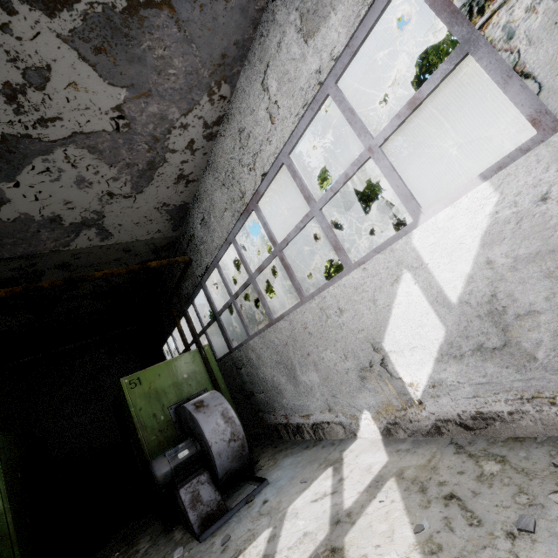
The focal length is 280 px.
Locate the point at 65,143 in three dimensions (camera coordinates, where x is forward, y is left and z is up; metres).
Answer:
(4.95, 3.78, 2.41)

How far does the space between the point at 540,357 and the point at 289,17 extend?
550cm

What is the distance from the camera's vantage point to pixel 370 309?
4270 millimetres

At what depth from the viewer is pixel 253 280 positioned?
6.64m

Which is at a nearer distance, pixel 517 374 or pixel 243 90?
pixel 517 374

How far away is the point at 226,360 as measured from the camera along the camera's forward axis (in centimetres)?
879

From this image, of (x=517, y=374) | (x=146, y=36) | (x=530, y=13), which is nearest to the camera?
(x=530, y=13)

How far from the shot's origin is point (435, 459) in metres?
3.46

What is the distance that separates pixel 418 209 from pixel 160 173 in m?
5.75

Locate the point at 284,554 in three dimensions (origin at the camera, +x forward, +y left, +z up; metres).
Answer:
(3.17, -0.06, -3.13)

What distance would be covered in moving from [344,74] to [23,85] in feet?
14.9

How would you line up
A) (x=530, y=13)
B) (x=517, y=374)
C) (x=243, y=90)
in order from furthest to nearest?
(x=243, y=90)
(x=517, y=374)
(x=530, y=13)

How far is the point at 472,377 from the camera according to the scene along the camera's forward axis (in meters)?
3.38

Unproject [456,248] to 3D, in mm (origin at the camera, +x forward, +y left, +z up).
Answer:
(3193, -2031, 344)

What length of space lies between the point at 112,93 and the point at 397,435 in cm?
719

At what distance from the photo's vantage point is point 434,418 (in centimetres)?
387

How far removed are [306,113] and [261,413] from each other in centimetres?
725

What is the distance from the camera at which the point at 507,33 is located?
249cm

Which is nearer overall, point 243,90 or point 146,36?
point 146,36

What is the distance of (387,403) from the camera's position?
4422mm

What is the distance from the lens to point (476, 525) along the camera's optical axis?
238 centimetres

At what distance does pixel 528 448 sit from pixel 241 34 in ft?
22.7

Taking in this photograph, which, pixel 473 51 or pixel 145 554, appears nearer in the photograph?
pixel 473 51
